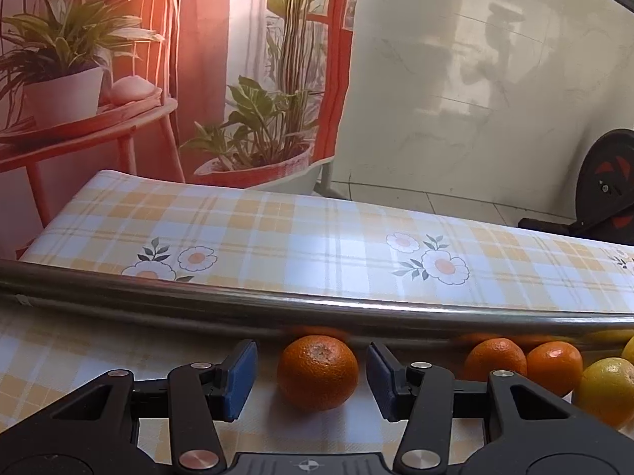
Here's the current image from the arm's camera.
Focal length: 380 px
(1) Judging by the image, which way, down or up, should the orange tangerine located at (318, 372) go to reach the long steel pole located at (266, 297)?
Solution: Up
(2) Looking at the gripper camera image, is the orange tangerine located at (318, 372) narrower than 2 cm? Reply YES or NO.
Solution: NO
